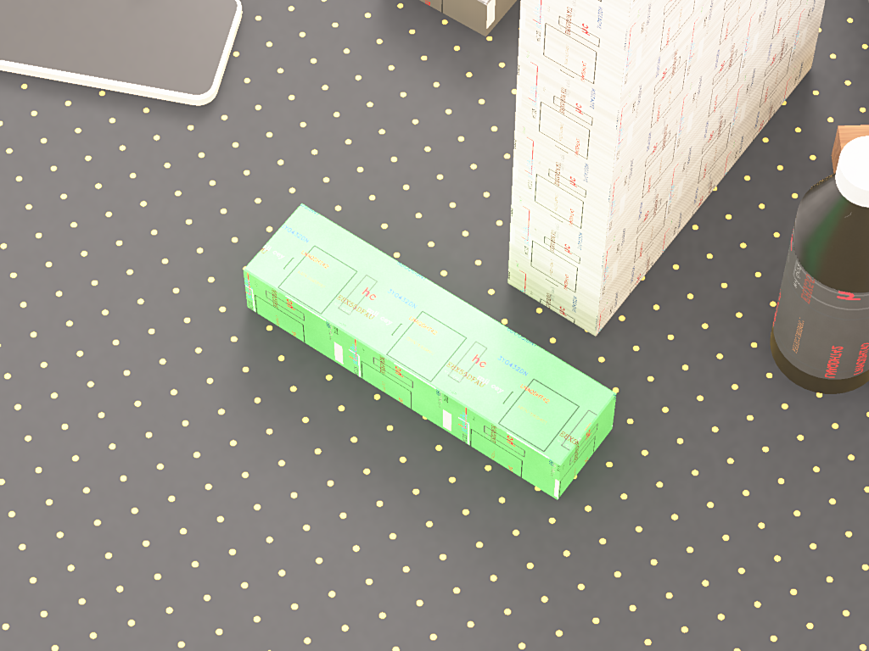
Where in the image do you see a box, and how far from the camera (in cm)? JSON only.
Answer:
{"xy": [430, 350], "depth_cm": 127.5}

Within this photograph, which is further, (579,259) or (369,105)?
(369,105)

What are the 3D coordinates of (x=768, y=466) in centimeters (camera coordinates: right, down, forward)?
(16.3, 6.9, 128.4)

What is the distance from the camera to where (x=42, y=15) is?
4.640 feet

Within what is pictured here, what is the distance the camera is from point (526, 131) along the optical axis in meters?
1.215

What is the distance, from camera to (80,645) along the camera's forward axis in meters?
1.236

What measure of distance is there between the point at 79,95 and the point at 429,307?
0.244 metres

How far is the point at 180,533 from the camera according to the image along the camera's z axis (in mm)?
1265

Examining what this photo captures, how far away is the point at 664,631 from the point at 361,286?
22.4cm

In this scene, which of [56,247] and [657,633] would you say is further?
[56,247]

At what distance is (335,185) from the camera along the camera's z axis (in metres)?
1.368

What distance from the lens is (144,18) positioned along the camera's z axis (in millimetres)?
1413

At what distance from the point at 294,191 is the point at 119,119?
0.340 ft

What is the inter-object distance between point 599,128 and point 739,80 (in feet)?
0.487

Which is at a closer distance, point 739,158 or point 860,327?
point 860,327

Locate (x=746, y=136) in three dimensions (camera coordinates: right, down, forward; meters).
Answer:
(0.162, -0.098, 1.365)

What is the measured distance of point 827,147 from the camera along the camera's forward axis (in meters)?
1.380

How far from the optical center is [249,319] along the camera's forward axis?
1327 millimetres
